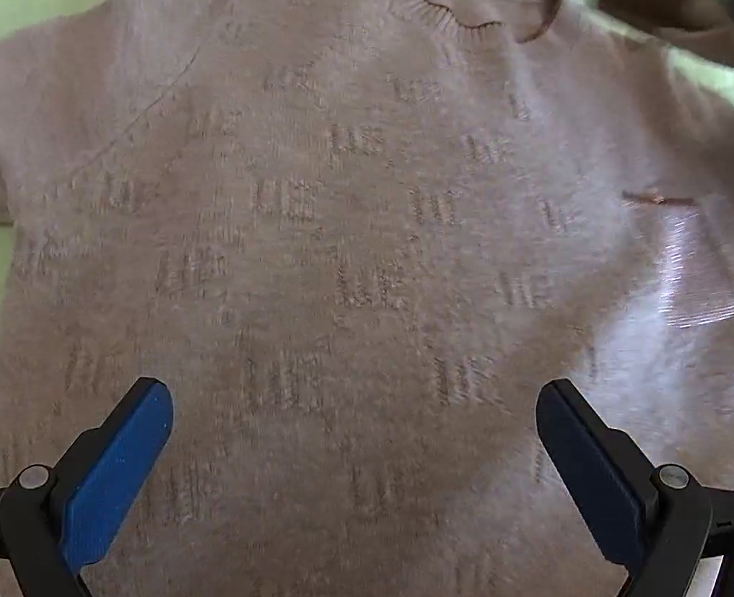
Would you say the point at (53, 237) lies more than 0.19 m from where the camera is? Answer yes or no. No
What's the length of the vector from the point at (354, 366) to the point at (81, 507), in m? 0.095 m
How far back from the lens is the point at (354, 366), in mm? 142 mm
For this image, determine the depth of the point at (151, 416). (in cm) 9.4 cm
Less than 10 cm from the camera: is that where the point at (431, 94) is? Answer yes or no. No
